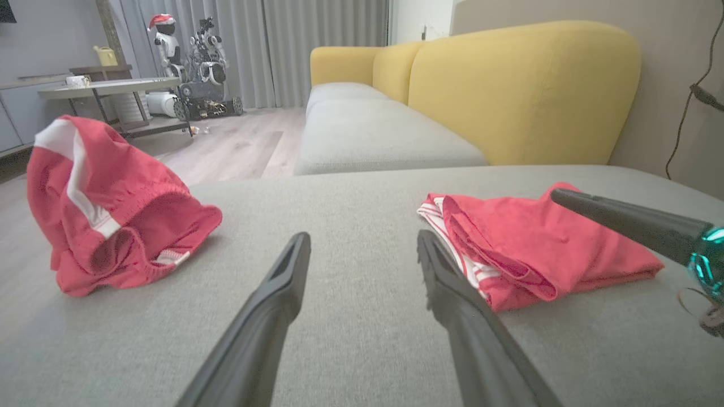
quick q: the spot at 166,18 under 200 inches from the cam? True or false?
true

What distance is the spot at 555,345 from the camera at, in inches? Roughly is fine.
9 inches

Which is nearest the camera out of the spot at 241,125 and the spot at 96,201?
the spot at 96,201

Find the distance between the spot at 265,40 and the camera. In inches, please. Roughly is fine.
126 inches

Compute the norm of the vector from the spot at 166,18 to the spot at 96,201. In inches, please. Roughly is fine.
147 inches

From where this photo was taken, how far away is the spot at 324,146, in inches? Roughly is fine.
31 inches

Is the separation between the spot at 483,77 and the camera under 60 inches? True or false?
true

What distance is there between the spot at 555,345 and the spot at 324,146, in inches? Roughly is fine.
27 inches

